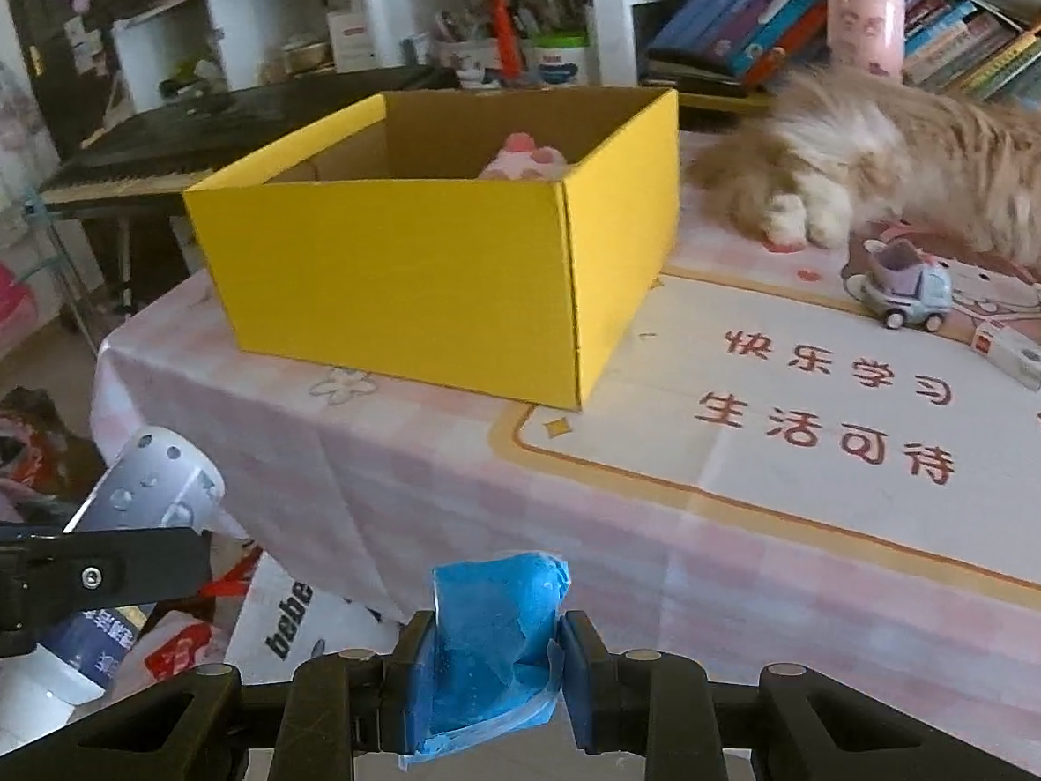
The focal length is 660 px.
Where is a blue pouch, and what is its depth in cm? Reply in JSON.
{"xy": [498, 673], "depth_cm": 12.6}
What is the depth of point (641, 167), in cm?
32.8
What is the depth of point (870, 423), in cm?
29.0
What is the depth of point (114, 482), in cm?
15.3
